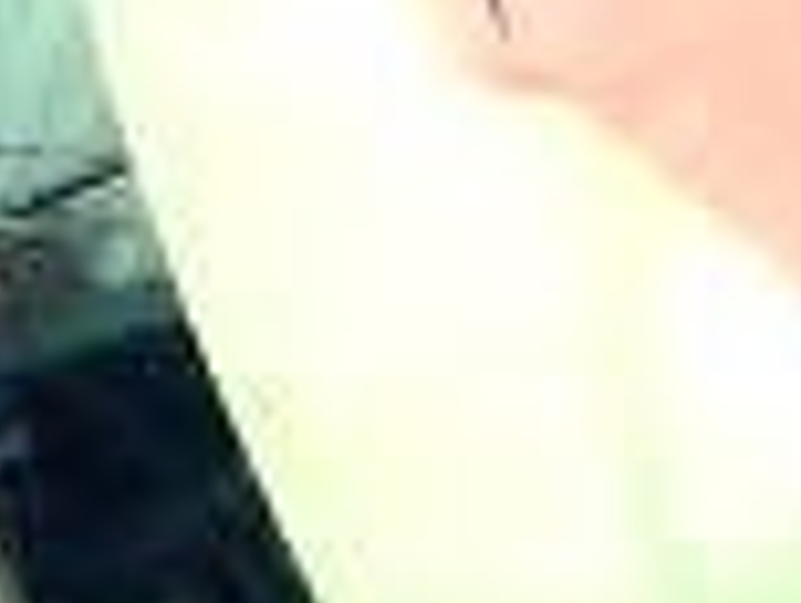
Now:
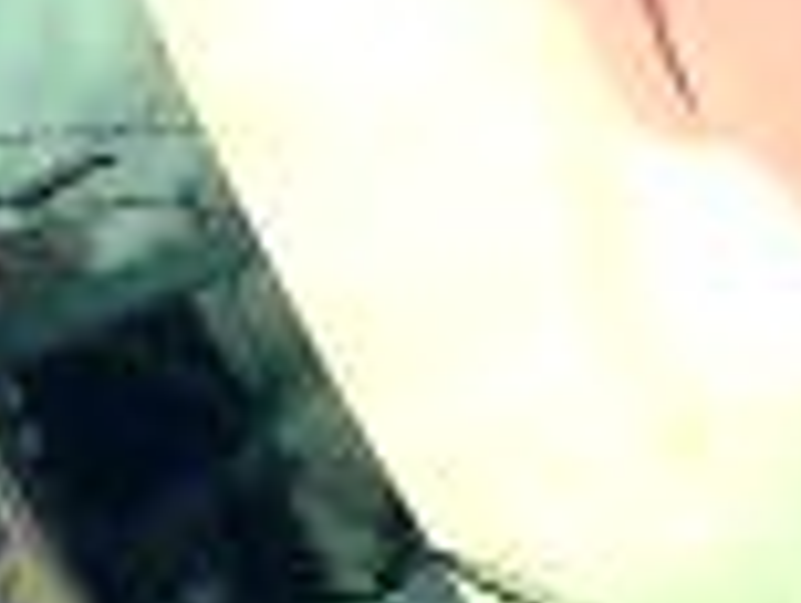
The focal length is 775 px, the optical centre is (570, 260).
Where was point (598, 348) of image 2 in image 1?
[513, 512]
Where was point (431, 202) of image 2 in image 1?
[351, 324]
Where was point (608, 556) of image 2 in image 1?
out of view
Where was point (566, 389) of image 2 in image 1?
[480, 547]
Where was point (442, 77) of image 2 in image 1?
[365, 193]
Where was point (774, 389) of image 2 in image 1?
[699, 594]
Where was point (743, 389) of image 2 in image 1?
[665, 587]
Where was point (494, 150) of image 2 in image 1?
[414, 282]
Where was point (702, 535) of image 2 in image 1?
out of view
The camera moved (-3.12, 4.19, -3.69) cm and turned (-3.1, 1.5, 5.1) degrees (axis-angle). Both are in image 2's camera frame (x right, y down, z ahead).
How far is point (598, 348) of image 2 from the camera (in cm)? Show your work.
Match in image 1: (513, 512)
Lens distortion: too large to triangulate
Estimated depth: about 30.9 cm
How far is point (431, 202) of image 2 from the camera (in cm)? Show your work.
Match in image 1: (351, 324)
Lens distortion: small
With the camera's turn undone = (351, 324) rotated by (3.1, -1.5, -5.1) degrees = (335, 302)
Parallax in y = 302 - 202 = 100 px
Pixels from centre = 302 - 260 = 42 px
Depth = (focal length * move down - pixels from centre * move ahead) / parallax = (775 * 4.19 - 42 * (-3.69)) / 100 = (3247.25 - (-154.98)) / 100 = 3402.23 / 100 = 34.0 cm
